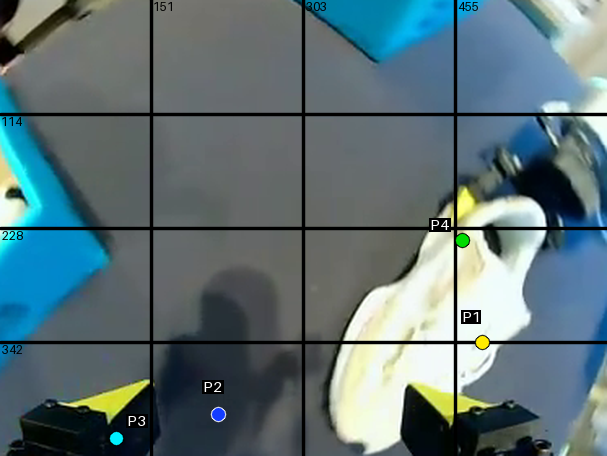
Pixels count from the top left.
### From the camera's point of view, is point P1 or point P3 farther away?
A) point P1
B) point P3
A)

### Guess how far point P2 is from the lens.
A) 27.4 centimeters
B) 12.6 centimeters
A)

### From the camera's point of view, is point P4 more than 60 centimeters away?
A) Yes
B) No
B)

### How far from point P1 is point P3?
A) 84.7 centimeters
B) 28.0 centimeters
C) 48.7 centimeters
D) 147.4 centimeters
B)

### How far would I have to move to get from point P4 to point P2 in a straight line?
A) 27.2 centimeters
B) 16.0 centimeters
A)

